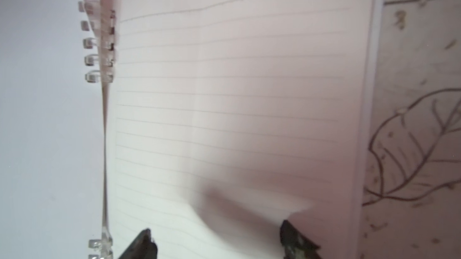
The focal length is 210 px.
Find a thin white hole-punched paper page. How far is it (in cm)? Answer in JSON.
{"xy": [233, 148], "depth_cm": 10.7}
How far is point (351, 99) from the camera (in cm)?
8.4
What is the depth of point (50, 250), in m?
0.150
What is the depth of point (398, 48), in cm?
7.6
